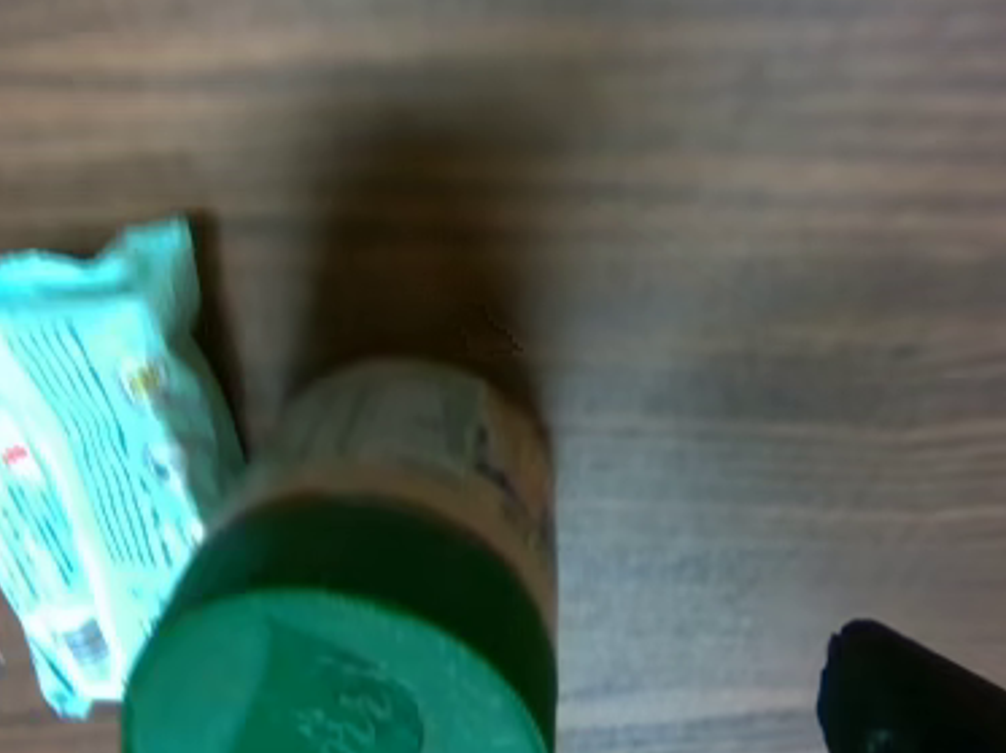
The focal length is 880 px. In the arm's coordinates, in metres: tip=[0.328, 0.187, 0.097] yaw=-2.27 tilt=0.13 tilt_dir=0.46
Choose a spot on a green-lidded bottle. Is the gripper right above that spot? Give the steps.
Green-lidded bottle: pixel (343, 686)
Spot straight below the gripper: (471, 333)
Gap right in the picture ≈ -0.012 m
Gap up in the picture ≈ -0.019 m
Picture right, in the arm's axes = (cos(yaw), sin(yaw)) = (cos(-2.27), sin(-2.27)) = (-0.644, -0.765)
Picture up, in the arm's axes = (-sin(yaw), cos(yaw)) = (0.765, -0.644)
Move = gap right × picture right + gap up × picture up = -0.012 × (-0.644, -0.765) + (-0.019) × (0.765, -0.644) = (-0.007, 0.021) m
Target = tip + move = (0.328, 0.187) + (-0.007, 0.021) = (0.321, 0.208) m
Distance to move = √((-0.007)² + 0.021²) = 0.022 m
Lined up (within 0.02 m)? 0.022 ≥ 0.02, so no
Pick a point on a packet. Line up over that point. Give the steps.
Packet: pixel (36, 354)
Spot straight below the gripper: (471, 333)
Gap right in the picture ≈ -0.085 m
Gap up in the picture ≈ 0.002 m
Picture right, in the arm's axes = (cos(yaw), sin(yaw)) = (cos(-2.27), sin(-2.27)) = (-0.644, -0.765)
Picture up, in the arm's axes = (-sin(yaw), cos(yaw)) = (0.765, -0.644)
Move = gap right × picture right + gap up × picture up = -0.085 × (-0.644, -0.765) + 0.002 × (0.765, -0.644) = (0.056, 0.064) m
Target = tip + move = (0.328, 0.187) + (0.056, 0.064) = (0.384, 0.251) m
Distance to move = √(0.056² + 0.064²) = 0.085 m
Lined up already (within 0.02 m)? 0.085 ≥ 0.02, so no
